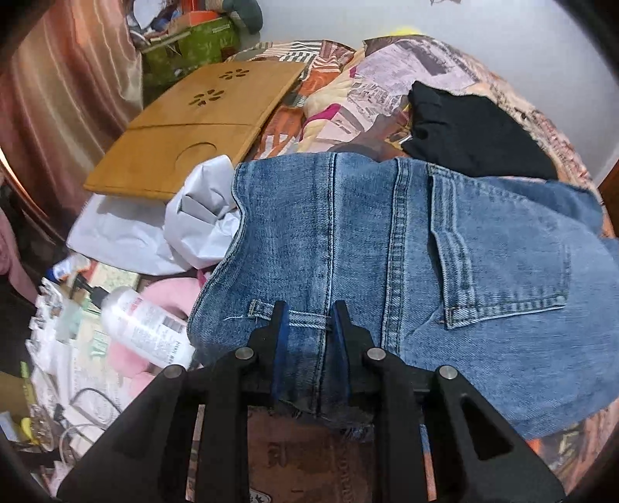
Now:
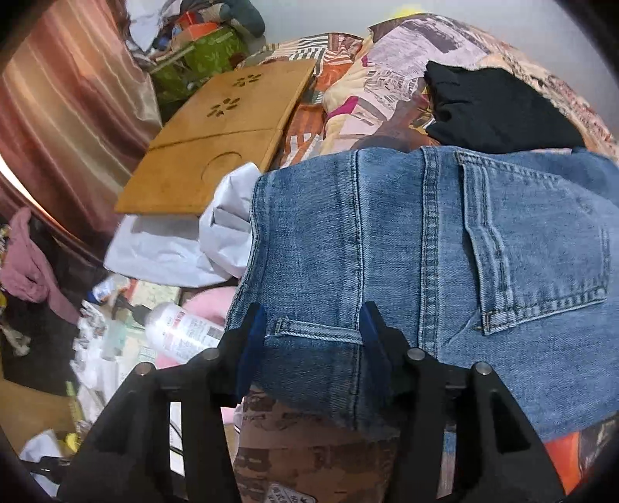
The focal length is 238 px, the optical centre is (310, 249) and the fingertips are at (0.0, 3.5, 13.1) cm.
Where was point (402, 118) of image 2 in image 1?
[380, 131]
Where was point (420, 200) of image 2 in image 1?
[390, 203]
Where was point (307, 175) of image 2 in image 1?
[287, 168]
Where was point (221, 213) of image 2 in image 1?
[189, 201]
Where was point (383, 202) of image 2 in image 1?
[355, 200]
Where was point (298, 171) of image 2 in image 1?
[278, 163]
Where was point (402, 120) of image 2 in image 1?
[379, 133]
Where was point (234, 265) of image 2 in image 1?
[196, 256]
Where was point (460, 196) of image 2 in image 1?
[428, 203]
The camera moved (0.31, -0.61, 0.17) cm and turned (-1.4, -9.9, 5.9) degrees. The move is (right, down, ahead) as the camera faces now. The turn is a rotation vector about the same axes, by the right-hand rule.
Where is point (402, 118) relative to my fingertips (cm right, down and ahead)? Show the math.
Match in image 1: (380, 131)
Lens distortion: too large to triangulate
Depth by eye ~ 24.5 cm
Right of the camera ~ 11.3 cm
Down from the camera ~ -16.2 cm
Offset = (right, down, depth) - fingertips = (11.3, -16.2, 24.5) - (0.0, 3.5, 13.1) = (11.3, -19.7, 11.4) cm
Between the fingers? no
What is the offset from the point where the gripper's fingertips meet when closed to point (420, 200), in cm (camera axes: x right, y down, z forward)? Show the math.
Match in image 1: (390, 203)
Lens distortion: too large to triangulate
Depth by eye ~ 13.8 cm
Right of the camera ~ 7.0 cm
Down from the camera ~ -3.1 cm
Offset = (right, down, depth) - fingertips = (7.0, -3.1, 13.8) - (0.0, 3.5, 13.1) = (7.0, -6.6, 0.7) cm
Between the fingers? no
